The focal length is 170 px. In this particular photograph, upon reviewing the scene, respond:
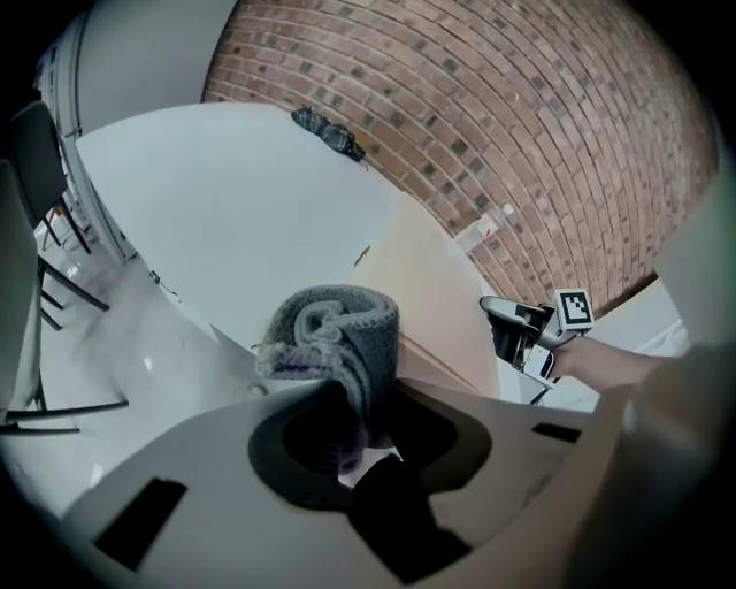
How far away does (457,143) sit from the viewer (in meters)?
0.39

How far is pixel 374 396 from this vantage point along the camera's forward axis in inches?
3.24

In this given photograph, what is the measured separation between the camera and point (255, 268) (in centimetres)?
15.1

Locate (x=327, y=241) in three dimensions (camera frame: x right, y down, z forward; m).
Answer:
(-0.053, -0.073, 0.225)

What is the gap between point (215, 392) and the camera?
0.297 ft

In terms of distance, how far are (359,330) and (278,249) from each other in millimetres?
153

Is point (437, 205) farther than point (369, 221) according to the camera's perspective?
Yes

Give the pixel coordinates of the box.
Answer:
(431, 304)

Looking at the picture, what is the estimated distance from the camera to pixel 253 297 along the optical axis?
0.14 meters

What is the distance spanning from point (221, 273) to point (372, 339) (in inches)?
5.82

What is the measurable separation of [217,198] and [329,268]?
0.16 m

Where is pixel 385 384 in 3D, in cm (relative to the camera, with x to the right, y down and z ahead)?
(1.0, 4.5, 8.1)

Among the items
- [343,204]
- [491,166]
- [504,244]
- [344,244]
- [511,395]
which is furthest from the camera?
[504,244]

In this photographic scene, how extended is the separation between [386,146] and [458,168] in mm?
236

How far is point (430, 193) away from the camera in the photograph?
0.52 m

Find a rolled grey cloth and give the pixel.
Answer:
(334, 329)

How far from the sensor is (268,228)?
179mm

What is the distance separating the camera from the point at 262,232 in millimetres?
172
